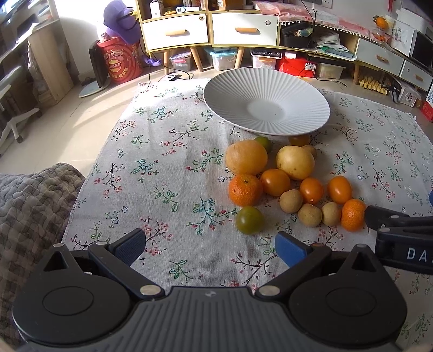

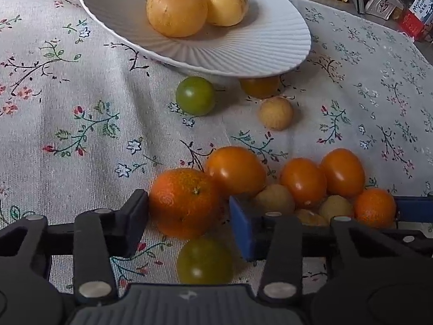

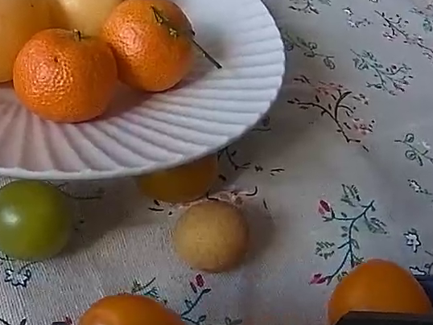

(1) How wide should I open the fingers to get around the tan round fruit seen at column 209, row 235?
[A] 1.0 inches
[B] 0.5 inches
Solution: A
